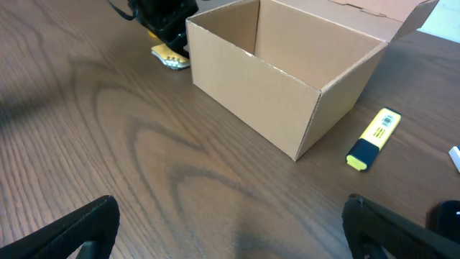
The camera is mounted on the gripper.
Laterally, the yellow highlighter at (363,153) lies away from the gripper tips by 5.8 in to the right.
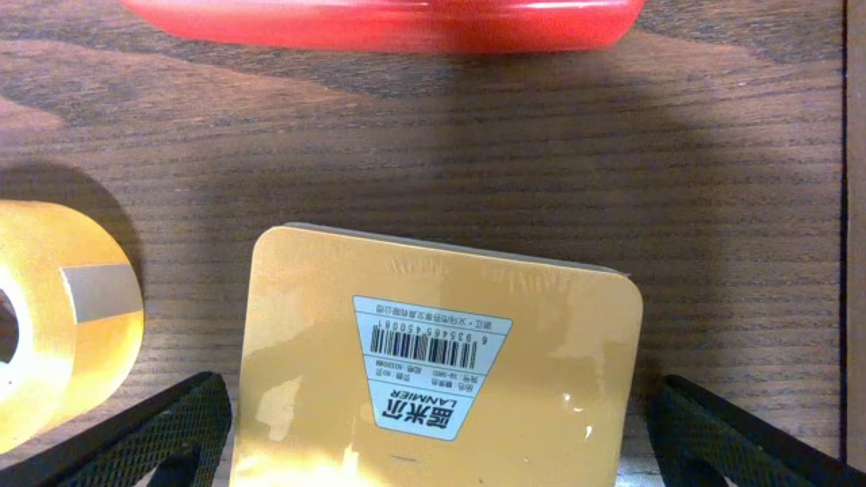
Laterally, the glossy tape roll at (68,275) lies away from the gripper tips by 3.0 in to the left.
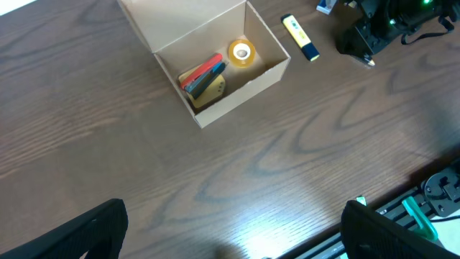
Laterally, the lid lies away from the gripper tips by 4.7 in to the left.
